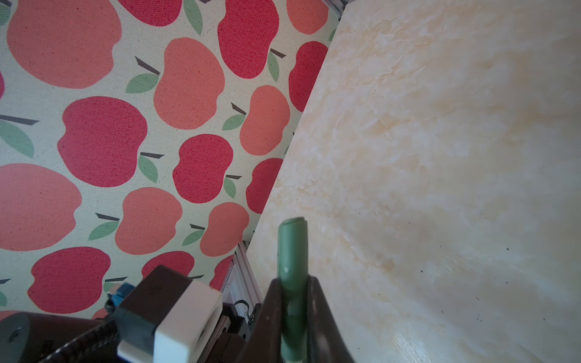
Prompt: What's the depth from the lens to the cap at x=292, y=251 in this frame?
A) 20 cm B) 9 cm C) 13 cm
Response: B

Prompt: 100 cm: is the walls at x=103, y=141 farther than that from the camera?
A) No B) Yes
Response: A

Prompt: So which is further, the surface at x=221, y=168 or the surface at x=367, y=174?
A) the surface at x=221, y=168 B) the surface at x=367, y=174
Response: A

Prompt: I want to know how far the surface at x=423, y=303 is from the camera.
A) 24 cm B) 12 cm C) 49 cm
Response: A

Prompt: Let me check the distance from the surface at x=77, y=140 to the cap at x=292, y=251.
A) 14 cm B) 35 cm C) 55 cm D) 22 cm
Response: C

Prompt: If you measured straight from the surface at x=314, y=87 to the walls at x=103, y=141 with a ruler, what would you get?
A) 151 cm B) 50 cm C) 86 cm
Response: B

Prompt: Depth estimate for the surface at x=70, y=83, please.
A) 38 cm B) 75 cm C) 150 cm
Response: A

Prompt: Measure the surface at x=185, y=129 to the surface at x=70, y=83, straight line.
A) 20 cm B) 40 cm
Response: A

